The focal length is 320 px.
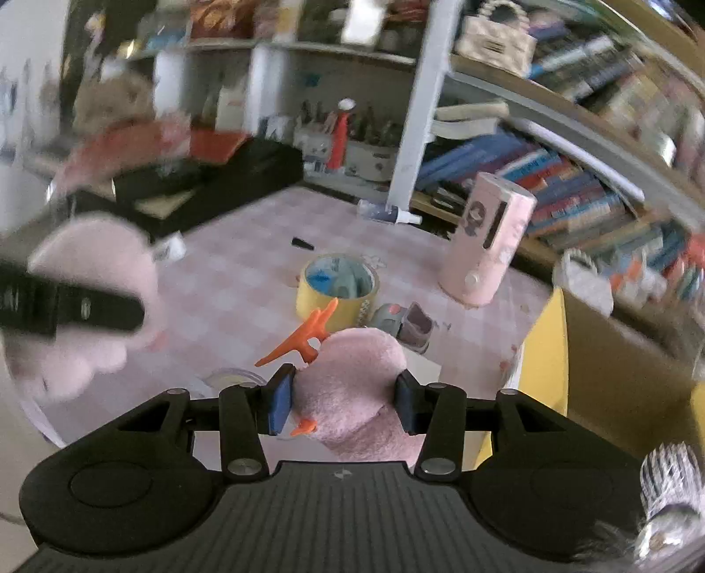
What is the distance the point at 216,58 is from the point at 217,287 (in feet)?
3.253

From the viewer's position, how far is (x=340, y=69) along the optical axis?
763 mm

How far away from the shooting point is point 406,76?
0.697 m

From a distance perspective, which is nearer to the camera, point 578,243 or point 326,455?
point 326,455

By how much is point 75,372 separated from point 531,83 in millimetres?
653

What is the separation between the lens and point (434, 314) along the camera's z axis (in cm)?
38.7

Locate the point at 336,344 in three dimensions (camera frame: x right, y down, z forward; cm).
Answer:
(-0.1, 2.0, 12.7)

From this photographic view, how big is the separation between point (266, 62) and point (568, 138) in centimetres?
71.3

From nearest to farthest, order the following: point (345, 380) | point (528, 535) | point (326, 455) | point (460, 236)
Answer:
point (528, 535) → point (345, 380) → point (326, 455) → point (460, 236)

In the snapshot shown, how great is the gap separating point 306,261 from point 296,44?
53.1 cm

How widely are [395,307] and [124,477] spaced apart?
0.284 meters

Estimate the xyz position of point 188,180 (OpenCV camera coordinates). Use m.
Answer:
(-0.256, -0.190, 0.494)

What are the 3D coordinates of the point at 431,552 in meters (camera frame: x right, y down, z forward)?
(0.013, 0.038, 0.035)

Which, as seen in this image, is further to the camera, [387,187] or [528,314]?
[387,187]

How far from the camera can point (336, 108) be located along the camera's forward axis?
80.6cm

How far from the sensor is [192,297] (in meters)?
0.329

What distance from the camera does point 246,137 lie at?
655 millimetres

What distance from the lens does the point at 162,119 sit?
70.0cm

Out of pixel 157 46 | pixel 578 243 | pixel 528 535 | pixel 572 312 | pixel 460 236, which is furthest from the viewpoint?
pixel 157 46

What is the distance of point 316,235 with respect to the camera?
491mm

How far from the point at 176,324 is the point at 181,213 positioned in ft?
0.761

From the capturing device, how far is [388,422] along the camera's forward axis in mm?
119

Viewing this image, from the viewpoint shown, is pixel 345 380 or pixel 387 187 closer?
pixel 345 380
